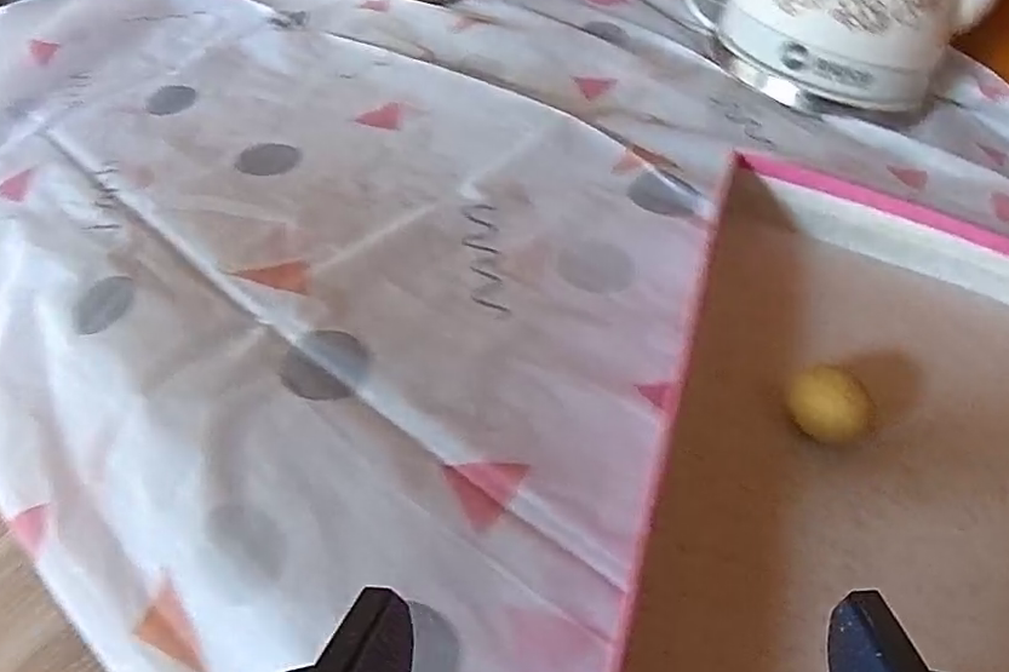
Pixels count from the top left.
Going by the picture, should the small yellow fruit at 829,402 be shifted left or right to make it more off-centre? right
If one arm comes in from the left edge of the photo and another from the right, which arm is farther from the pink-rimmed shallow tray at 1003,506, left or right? left
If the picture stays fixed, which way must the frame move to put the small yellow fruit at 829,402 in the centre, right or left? right
